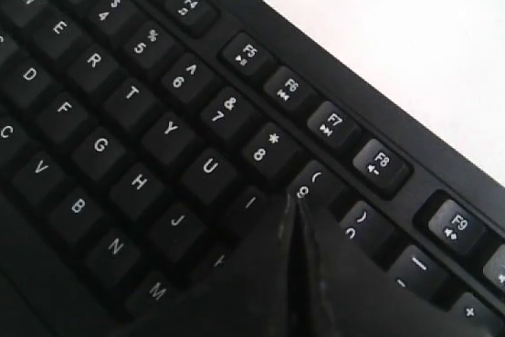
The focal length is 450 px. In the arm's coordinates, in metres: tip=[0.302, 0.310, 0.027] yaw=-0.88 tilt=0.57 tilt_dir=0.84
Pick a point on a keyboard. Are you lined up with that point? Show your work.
Keyboard: at (163, 101)
Where the gripper would land: (298, 247)
Gap right in the picture ~ -0.047 m
Gap up in the picture ~ 0.047 m
Picture right, in the arm's axes = (cos(yaw), sin(yaw)) = (cos(-0.88), sin(-0.88)) = (0.637, -0.771)
Picture up, in the arm's axes = (-sin(yaw), cos(yaw)) = (0.771, 0.637)
Move = gap right * picture right + gap up * picture up = -0.047 * (0.637, -0.771) + 0.047 * (0.771, 0.637) = (0.006, 0.066) m
Target = tip + move = (0.302, 0.310) + (0.006, 0.066) = (0.308, 0.376) m
Length of the move = sqrt(0.006**2 + 0.066**2) = 0.066 m
Lined up (within 0.02 m)? 0.066 >= 0.02, so no
